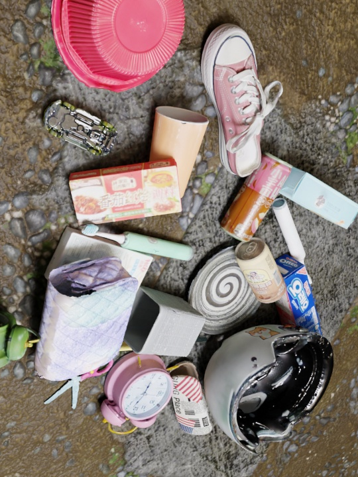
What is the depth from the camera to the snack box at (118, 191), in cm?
86.8
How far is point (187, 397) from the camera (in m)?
1.088
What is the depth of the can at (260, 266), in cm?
105.7
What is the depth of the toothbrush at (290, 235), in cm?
113.3
